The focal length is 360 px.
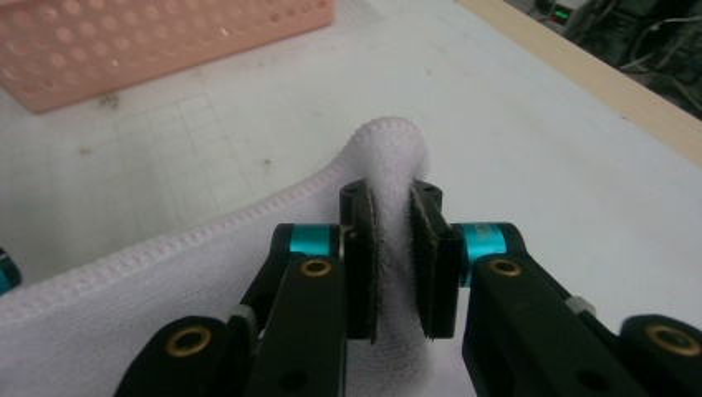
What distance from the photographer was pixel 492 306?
63 mm

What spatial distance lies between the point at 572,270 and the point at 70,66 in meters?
0.37

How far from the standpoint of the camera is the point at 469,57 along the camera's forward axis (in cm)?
30.9

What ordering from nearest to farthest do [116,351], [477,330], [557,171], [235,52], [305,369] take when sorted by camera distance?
[305,369], [477,330], [116,351], [557,171], [235,52]

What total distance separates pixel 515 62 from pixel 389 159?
0.790ft

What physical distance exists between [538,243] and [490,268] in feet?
0.52

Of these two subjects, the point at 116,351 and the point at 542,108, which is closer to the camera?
the point at 116,351

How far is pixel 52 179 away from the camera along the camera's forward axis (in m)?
0.24

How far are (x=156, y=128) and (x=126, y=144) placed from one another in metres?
0.02

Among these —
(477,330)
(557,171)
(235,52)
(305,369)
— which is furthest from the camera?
(235,52)

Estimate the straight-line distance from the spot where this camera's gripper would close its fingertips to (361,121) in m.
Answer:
0.17

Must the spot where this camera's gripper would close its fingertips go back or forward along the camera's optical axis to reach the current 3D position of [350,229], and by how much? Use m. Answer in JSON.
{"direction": "back", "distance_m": 0.027}

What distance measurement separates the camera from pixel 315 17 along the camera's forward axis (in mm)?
331

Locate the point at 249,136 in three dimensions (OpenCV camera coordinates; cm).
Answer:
(-7.4, -4.5, 26.2)

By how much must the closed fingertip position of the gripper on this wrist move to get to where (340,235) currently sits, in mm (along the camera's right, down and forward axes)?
(-11, 2, -29)

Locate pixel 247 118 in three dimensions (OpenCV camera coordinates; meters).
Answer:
(-0.078, -0.061, 0.274)

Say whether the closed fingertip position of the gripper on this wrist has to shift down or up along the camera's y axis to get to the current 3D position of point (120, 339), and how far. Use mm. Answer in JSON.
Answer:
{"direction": "down", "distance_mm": 40}

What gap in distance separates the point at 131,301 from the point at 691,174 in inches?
12.36

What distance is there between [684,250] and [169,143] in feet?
1.09

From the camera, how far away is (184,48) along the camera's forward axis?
29.7 centimetres

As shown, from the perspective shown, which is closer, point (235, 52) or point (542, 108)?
point (542, 108)

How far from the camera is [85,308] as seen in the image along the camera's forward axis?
0.346ft

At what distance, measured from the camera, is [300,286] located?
0.06m

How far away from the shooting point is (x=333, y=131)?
0.26 m

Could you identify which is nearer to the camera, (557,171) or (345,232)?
(345,232)

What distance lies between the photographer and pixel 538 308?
0.193 feet

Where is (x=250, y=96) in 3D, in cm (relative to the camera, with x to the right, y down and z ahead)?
(-8.0, -8.1, 28.8)
